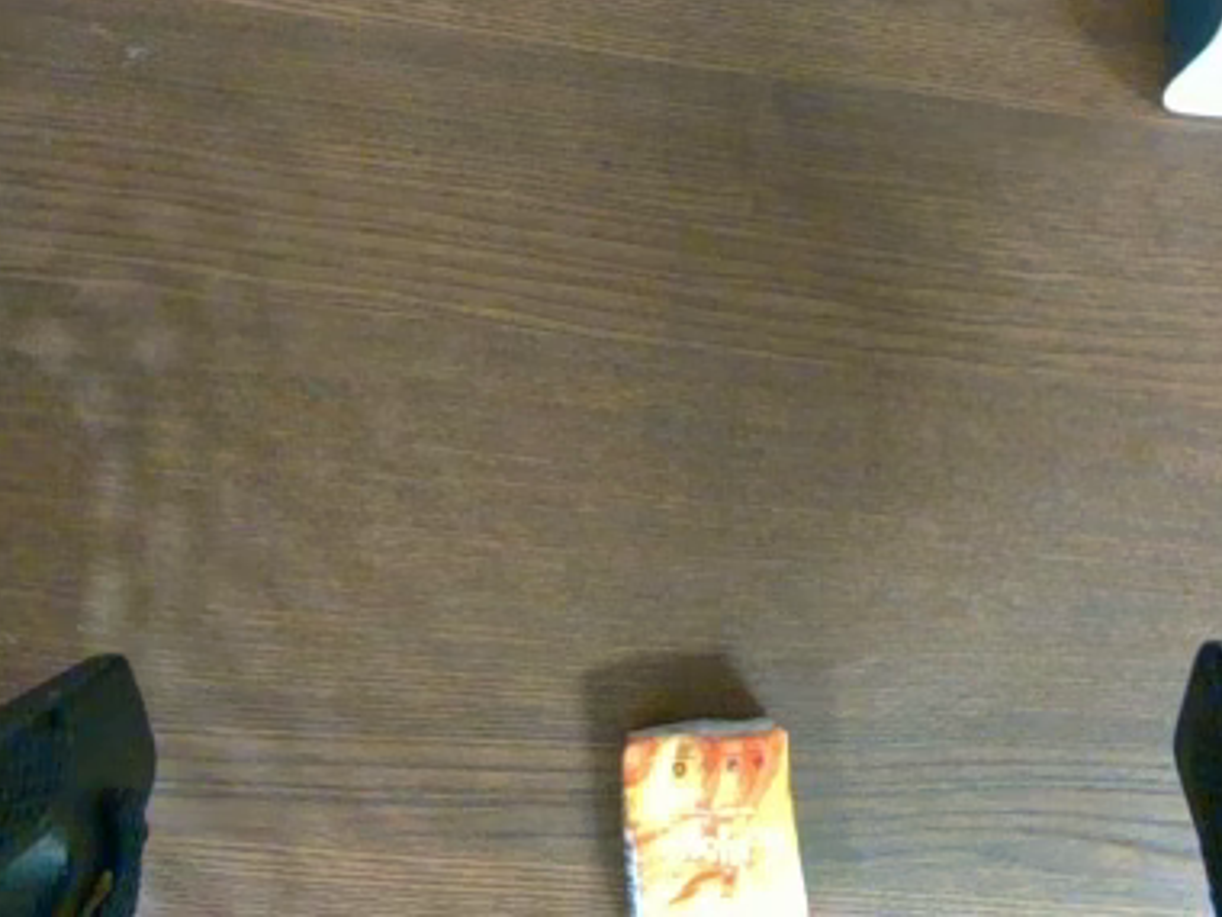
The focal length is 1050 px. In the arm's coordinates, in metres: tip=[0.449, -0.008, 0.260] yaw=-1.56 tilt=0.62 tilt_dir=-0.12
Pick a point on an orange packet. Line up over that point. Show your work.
Orange packet: pixel (709, 767)
Where the gripper would land: (591, 563)
Error right in the image ≈ 0.037 m
Error up in the image ≈ -0.061 m
Image right, in the arm's axes = (cos(yaw), sin(yaw)) = (cos(-1.56), sin(-1.56)) = (0.011, -1.000)
Image up, in the arm's axes = (-sin(yaw), cos(yaw)) = (1.000, 0.011)
Move = error right · image right + error up · image up = 0.037 · (0.011, -1.000) + (-0.061) · (1.000, 0.011) = (-0.061, -0.038) m
Goal = tip + move = (0.449, -0.008) + (-0.061, -0.038) = (0.388, -0.046) m
Distance to move = √((-0.061)² + (-0.038)²) = 0.072 m
Already lined up (within 0.02 m)? 0.072 ≥ 0.02, so no
